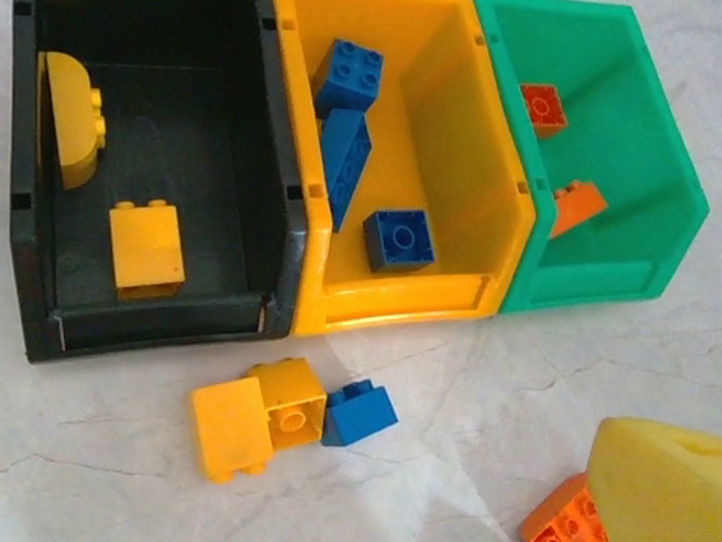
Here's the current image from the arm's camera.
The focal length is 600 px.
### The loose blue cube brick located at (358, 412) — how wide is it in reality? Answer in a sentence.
The loose blue cube brick located at (358, 412) is roughly 3.4 centimetres across.

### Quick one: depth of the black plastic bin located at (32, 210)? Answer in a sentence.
From the lens, the black plastic bin located at (32, 210) is about 22.9 centimetres away.

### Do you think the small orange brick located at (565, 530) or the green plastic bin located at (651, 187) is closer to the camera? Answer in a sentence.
In this photo, of the small orange brick located at (565, 530) and the green plastic bin located at (651, 187), the one closer to the camera is the small orange brick.

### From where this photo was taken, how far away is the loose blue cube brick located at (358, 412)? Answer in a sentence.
The scene depth at the loose blue cube brick located at (358, 412) is 28.9 centimetres.

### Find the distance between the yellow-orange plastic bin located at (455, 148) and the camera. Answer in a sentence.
The depth of the yellow-orange plastic bin located at (455, 148) is 34.4 centimetres.

